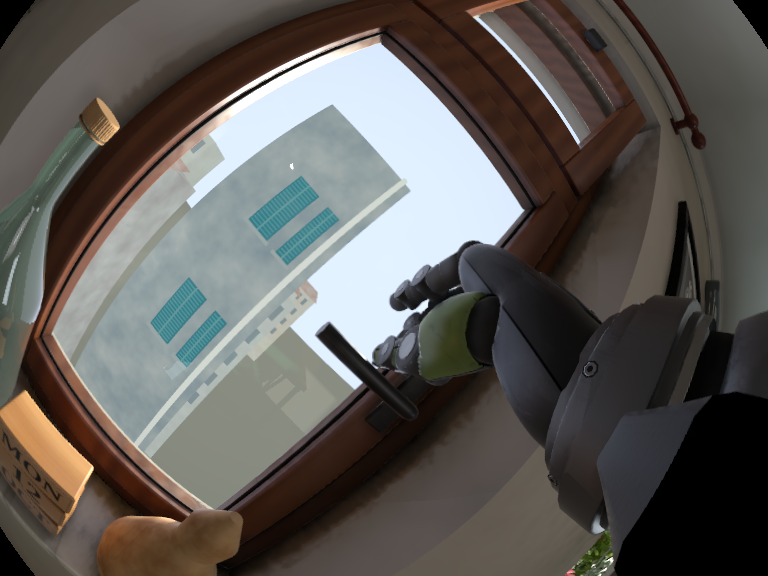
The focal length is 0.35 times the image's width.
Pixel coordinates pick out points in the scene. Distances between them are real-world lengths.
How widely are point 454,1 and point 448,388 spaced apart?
598 millimetres

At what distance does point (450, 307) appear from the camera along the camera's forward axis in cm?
9.5

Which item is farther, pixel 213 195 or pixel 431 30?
pixel 213 195

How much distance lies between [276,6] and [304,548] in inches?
25.25

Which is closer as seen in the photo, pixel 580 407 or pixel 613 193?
pixel 580 407

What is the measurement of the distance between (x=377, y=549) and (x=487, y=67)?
2.041ft

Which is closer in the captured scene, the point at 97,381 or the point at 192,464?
the point at 97,381

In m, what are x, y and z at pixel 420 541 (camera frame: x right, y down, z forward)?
(0.030, 0.210, 0.155)

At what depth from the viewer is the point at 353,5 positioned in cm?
23.9

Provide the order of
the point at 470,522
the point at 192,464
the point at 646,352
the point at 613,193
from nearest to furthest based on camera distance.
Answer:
1. the point at 646,352
2. the point at 470,522
3. the point at 613,193
4. the point at 192,464

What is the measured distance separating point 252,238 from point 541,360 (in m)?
5.246

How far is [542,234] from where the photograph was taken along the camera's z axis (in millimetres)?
321

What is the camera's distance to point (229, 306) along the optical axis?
4.489 meters

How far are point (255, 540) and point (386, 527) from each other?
0.204 metres

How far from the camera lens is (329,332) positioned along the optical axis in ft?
0.644

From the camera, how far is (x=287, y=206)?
4717mm

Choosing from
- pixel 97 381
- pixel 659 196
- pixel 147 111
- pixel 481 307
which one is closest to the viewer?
pixel 481 307

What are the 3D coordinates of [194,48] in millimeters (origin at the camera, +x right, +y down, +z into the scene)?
(-208, -263, 162)

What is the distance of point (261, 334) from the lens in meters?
8.334

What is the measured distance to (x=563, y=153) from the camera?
13.26 inches

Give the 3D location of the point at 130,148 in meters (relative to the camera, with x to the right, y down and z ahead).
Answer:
(-0.269, -0.148, 0.171)

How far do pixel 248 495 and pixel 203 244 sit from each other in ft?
17.404

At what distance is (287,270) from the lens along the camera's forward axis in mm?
4805
